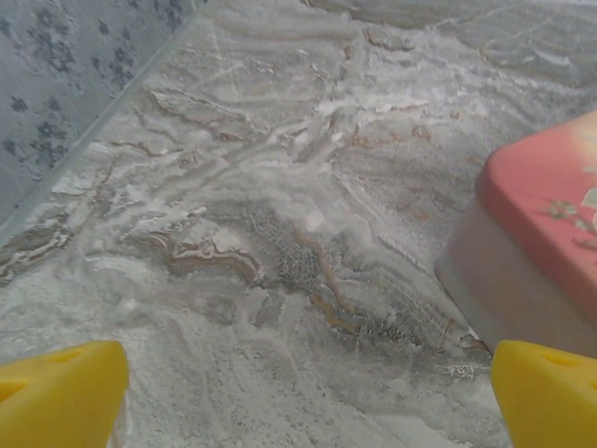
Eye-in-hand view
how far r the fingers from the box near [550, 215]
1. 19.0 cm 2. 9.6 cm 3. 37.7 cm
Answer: 2. 9.6 cm
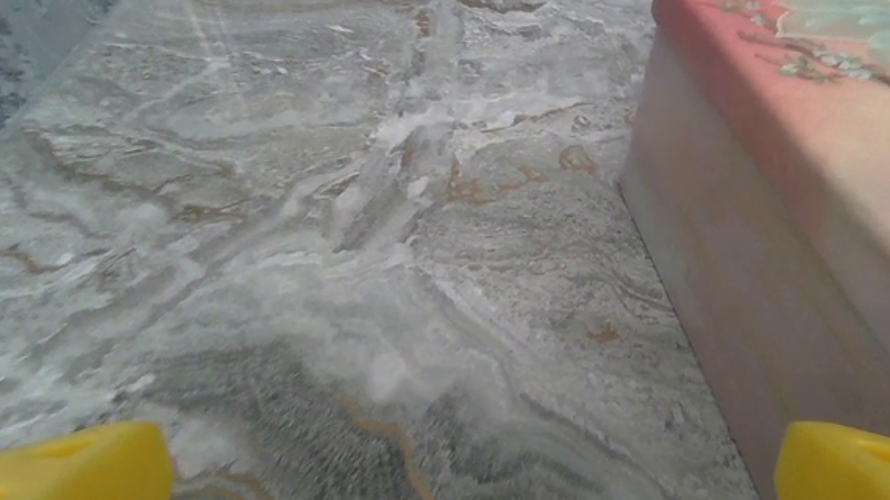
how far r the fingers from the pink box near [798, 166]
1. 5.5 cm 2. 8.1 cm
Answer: 2. 8.1 cm
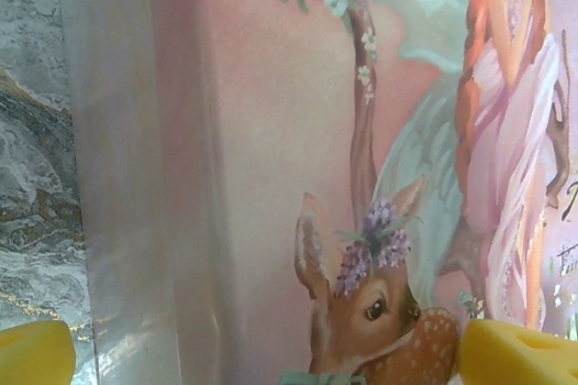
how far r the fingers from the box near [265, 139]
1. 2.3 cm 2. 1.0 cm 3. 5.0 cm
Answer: 3. 5.0 cm
